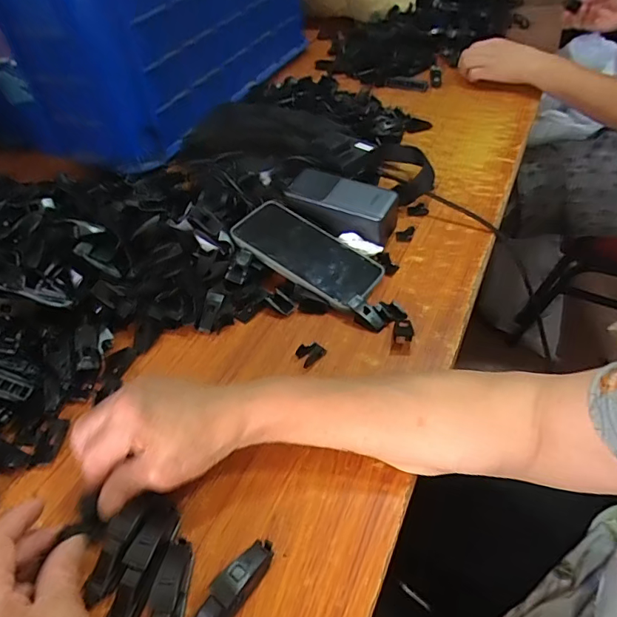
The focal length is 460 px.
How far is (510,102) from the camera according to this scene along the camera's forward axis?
0.840m

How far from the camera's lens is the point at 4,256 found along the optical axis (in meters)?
0.405

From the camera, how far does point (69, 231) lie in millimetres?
447

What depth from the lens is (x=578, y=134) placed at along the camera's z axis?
92.5 cm

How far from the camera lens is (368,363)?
16.98 inches

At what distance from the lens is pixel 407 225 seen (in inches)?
22.90

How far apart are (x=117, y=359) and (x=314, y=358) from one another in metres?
0.189

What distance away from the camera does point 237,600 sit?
288mm

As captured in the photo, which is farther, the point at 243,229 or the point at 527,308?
the point at 527,308

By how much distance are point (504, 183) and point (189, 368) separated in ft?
1.591

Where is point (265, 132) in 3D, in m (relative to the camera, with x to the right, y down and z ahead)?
(-0.063, -0.255, 0.673)

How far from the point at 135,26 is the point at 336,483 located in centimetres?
59.1

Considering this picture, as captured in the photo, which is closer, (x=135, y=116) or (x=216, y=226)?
(x=216, y=226)

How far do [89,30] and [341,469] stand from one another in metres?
0.572

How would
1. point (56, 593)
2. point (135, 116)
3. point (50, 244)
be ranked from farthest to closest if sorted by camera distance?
1. point (135, 116)
2. point (50, 244)
3. point (56, 593)

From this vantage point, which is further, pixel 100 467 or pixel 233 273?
pixel 233 273

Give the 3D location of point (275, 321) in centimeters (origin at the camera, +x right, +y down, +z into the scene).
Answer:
(-3.4, 1.3, 47.3)

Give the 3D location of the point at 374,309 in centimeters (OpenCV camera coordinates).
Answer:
(6.6, 0.1, 46.5)

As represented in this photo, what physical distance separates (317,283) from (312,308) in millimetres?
26

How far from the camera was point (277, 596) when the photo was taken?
0.303 m

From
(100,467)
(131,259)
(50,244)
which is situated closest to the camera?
(100,467)

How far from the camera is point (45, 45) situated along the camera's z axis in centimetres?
57.6

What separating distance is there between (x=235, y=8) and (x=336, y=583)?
0.807 meters
